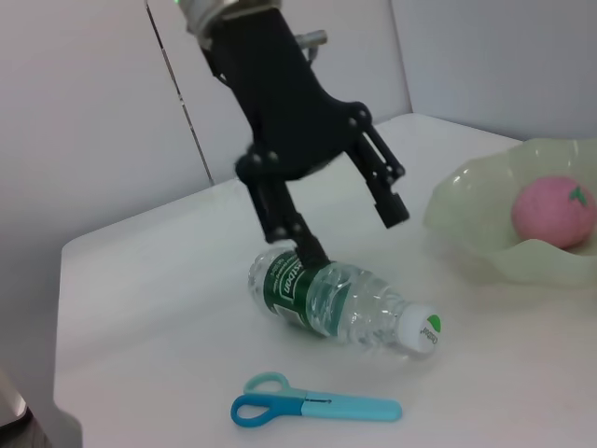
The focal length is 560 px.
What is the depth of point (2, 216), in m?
0.810
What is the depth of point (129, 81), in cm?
82.3
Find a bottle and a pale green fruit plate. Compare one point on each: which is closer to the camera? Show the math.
Bottle: at (339, 301), depth: about 43.0 cm
Pale green fruit plate: at (469, 207), depth: about 54.2 cm
Depths: 43.0 < 54.2
Closer to the camera: bottle
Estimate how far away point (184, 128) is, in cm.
87.3
